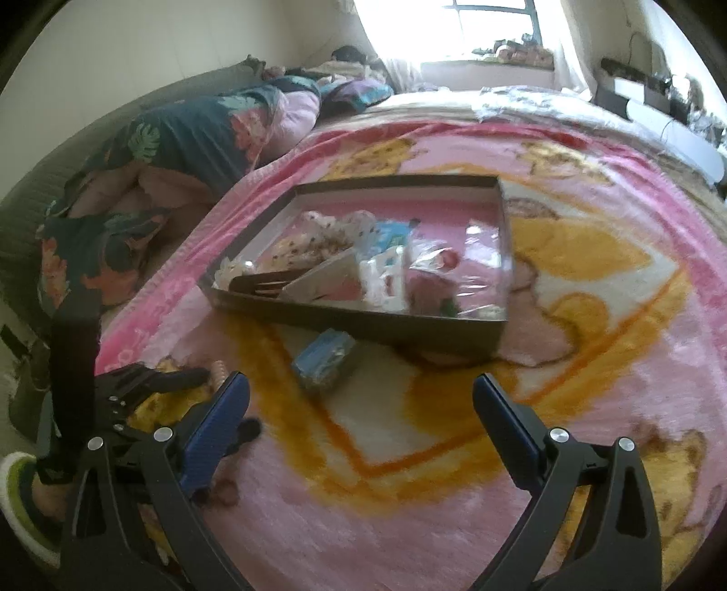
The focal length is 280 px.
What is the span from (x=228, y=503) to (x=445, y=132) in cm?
72.9

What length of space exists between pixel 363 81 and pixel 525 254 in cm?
148.9

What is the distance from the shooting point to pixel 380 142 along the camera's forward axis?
58.7 centimetres

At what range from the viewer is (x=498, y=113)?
0.605 meters

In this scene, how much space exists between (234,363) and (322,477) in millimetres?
134

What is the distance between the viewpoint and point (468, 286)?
0.737 feet

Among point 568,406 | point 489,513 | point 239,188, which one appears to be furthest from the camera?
point 239,188

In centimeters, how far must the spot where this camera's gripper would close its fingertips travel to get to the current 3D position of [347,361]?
7.7

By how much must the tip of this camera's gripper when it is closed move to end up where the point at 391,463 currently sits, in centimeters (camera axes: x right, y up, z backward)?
(1.7, -6.0, -1.3)

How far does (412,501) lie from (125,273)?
0.607 meters

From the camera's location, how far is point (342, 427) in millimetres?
167

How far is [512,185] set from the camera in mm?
336

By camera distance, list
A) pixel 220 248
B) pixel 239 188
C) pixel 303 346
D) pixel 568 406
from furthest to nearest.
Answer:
pixel 239 188 → pixel 220 248 → pixel 303 346 → pixel 568 406

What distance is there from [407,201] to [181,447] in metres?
0.354

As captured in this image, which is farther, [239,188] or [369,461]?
[239,188]

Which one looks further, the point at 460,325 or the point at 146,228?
the point at 146,228

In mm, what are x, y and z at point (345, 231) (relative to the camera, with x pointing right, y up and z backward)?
(-15, 67, -274)

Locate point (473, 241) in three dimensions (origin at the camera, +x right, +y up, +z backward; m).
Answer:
(0.115, 0.058, -0.264)

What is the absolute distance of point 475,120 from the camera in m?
0.649

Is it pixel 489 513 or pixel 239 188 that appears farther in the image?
pixel 239 188

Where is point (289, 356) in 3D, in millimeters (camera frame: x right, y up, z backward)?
(-59, -47, -220)

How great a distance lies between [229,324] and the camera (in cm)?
26.7

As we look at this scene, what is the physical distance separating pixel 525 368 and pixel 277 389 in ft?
0.600

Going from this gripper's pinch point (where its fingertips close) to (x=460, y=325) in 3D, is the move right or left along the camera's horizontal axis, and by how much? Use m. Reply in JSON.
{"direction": "right", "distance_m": 0.060}

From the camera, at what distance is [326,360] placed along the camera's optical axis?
0.178m

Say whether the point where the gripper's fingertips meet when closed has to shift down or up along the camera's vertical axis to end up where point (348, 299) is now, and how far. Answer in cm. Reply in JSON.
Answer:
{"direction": "up", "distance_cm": 3.5}

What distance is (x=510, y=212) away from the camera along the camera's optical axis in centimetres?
29.4
